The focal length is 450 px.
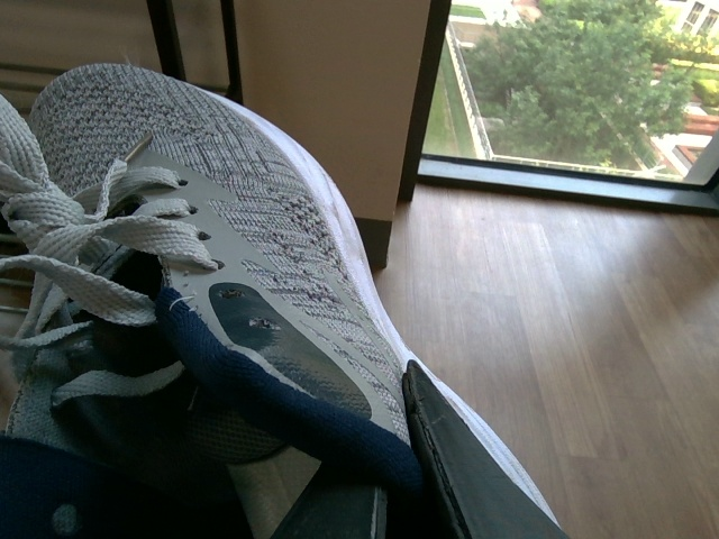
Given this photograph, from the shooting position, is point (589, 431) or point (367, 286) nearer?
point (367, 286)

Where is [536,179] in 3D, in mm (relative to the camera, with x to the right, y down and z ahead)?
(458, -249, 1157)

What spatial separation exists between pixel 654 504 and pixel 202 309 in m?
0.75

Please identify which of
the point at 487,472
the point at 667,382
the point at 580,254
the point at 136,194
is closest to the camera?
the point at 487,472

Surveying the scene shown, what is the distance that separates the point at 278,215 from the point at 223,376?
0.07 metres

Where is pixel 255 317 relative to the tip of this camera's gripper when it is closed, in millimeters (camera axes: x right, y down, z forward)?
(-27, -15, -18)

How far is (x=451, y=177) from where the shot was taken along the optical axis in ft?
3.62

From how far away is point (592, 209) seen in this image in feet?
3.78

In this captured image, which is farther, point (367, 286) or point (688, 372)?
point (688, 372)

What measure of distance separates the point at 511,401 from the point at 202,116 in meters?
0.66

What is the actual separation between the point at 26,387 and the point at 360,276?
0.289 ft

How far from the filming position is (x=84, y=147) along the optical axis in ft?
0.48

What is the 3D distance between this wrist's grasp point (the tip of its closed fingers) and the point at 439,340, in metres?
0.67

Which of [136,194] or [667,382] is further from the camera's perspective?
[667,382]

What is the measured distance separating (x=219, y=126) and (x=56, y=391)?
0.09 m

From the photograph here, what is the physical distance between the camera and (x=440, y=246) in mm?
942

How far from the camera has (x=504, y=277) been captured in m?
0.89

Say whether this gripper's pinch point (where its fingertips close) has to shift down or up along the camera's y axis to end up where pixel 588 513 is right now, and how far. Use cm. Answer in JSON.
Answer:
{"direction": "down", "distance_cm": 29.5}

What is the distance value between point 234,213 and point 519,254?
3.004 feet

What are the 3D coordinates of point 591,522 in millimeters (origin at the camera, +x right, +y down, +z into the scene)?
(304, 325, 580)

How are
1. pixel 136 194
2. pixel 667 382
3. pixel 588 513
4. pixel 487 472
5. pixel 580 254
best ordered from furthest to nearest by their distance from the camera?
1. pixel 580 254
2. pixel 667 382
3. pixel 588 513
4. pixel 136 194
5. pixel 487 472

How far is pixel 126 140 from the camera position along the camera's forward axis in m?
0.15

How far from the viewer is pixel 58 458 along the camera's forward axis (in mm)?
106

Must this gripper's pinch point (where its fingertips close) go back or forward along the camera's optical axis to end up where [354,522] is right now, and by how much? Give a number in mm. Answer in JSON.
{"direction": "back", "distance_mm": 44}

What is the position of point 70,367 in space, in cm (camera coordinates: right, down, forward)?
(-7.4, 2.4, 11.3)

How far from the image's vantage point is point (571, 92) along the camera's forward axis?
1054 mm

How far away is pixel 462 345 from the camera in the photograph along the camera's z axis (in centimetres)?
75.4
